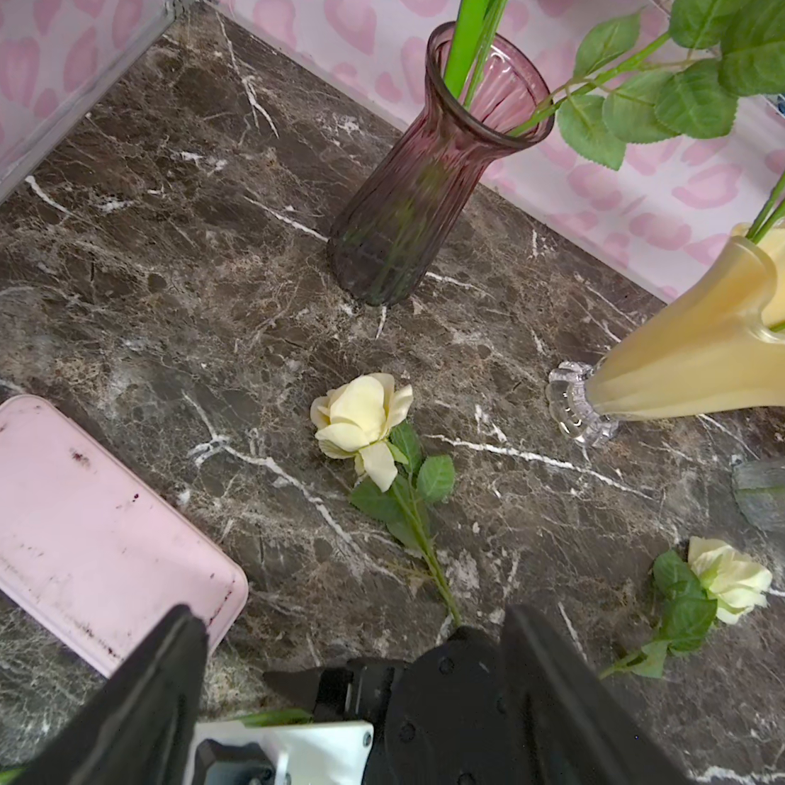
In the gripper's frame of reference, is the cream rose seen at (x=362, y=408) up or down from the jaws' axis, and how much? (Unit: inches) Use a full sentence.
The TCP, moving up or down in the tool frame to center on the cream rose seen at (x=362, y=408), needs to go 4.5 in down.

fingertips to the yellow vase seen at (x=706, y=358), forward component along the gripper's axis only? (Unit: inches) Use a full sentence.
For the fingertips to be even with the yellow vase seen at (x=706, y=358), the arm must advance 10.1 in.

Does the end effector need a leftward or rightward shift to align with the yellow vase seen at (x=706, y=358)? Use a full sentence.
From the hand's current position, the yellow vase seen at (x=706, y=358) is to the right.

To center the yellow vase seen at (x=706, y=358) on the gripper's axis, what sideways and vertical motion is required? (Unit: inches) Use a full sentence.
To center the yellow vase seen at (x=706, y=358) on the tool axis, the gripper moves 10.5 in right and 2.9 in down.

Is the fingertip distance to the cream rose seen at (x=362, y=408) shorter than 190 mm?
no

